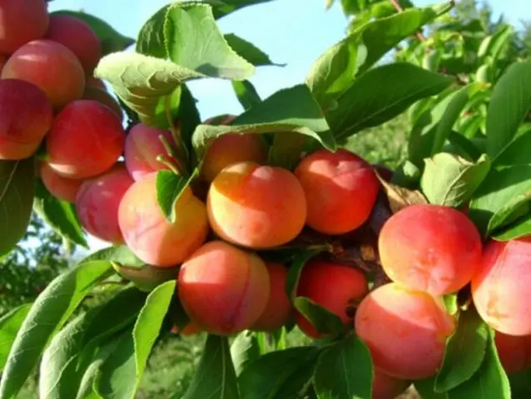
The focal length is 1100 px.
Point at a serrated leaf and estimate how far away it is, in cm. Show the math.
Pixel: (363, 51)
Edges: (311, 87), (446, 4)
Apparent size = √((446 - 311)² + (87 - 4)²) = 158 px
Real size ≈ 7.1 cm
Distance = focal length × real size / apparent size = 1100 × 7.1 / 158 = 49.4 cm
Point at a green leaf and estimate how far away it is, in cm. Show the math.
Pixel: (274, 120)
Edges: (194, 133), (320, 111)
Apparent size = √((320 - 194)² + (133 - 111)²) = 128 px
Real size ≈ 5.4 cm
Distance = focal length × real size / apparent size = 1100 × 5.4 / 128 = 46.4 cm
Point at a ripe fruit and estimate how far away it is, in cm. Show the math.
Pixel: (430, 248)
Edges: (379, 238), (480, 258)
Apparent size = √((480 - 379)² + (258 - 238)²) = 103 px
Real size ≈ 4.4 cm
Distance = focal length × real size / apparent size = 1100 × 4.4 / 103 = 47.0 cm
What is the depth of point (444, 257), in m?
0.47
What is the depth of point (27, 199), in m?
0.57
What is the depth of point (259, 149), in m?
0.52
